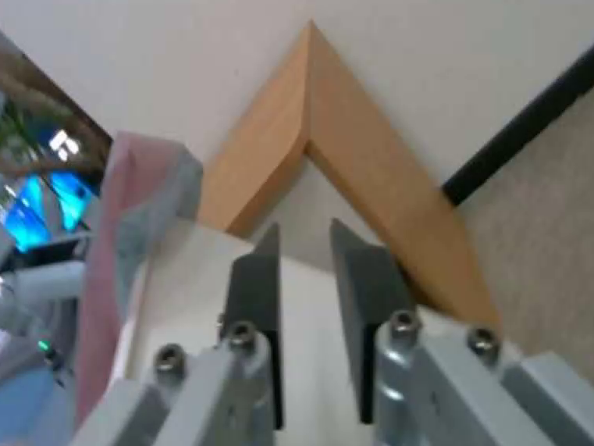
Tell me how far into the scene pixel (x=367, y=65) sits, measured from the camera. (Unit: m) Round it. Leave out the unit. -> 0.74
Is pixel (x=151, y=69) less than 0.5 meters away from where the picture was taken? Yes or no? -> No.
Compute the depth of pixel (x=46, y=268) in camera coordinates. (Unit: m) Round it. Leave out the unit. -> 1.87
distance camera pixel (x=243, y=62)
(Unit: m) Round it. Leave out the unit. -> 0.73
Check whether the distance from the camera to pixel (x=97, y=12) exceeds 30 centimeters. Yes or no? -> Yes.
